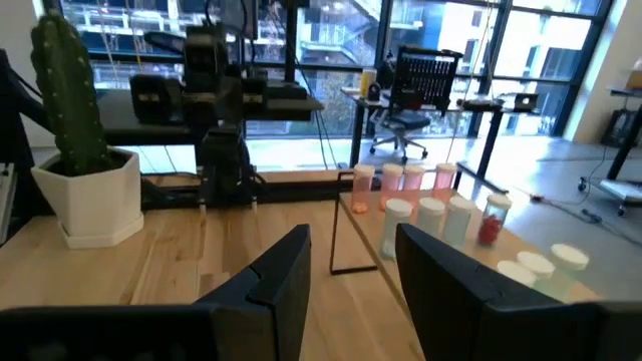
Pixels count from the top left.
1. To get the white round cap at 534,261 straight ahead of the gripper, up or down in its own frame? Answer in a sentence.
You'd move down.
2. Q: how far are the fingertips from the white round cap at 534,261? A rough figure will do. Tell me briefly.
22 centimeters, roughly.
